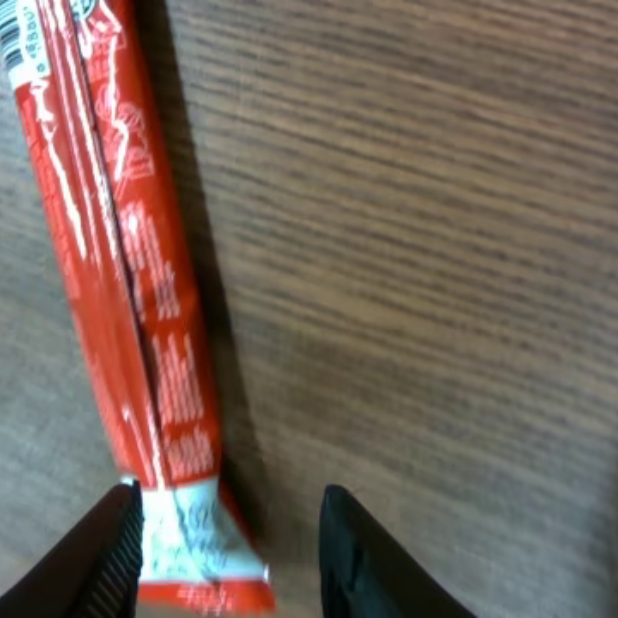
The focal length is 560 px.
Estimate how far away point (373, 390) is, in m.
0.110
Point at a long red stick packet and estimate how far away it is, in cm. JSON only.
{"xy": [72, 57], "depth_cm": 10.1}
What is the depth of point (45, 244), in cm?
12.4
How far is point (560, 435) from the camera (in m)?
0.102
